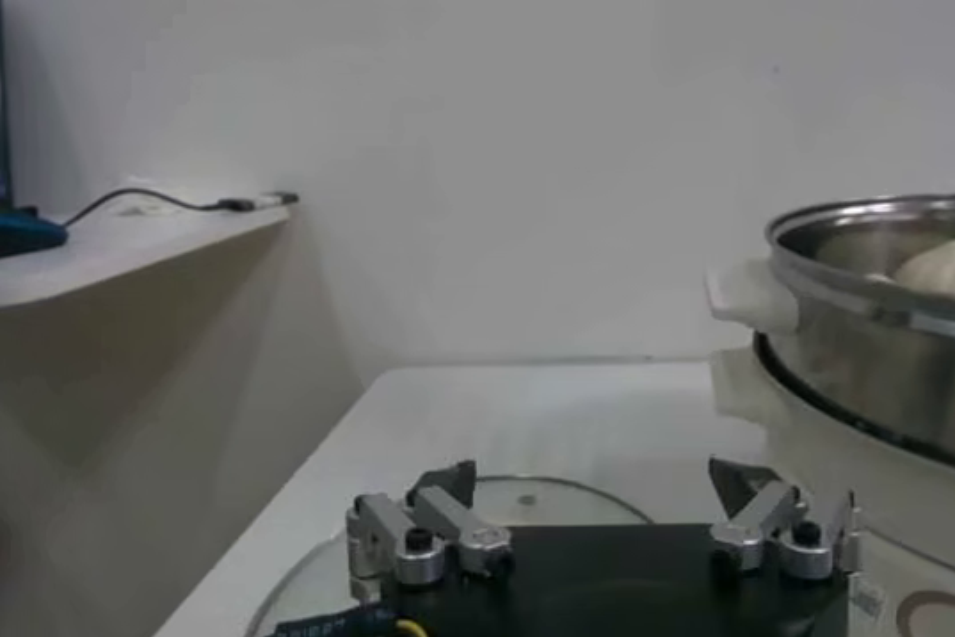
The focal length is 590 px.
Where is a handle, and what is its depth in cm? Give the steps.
Pixel: (749, 299)
Endpoints: (708, 297), (794, 297)
Size in the image = 794 - 708 = 86 px
Real size ≈ 4.7 cm
Distance = focal length · real size / size in the image = 590 · 4.7 / 86 = 32.2 cm
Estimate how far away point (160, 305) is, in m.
0.76
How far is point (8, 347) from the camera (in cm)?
80.2
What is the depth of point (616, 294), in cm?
69.7
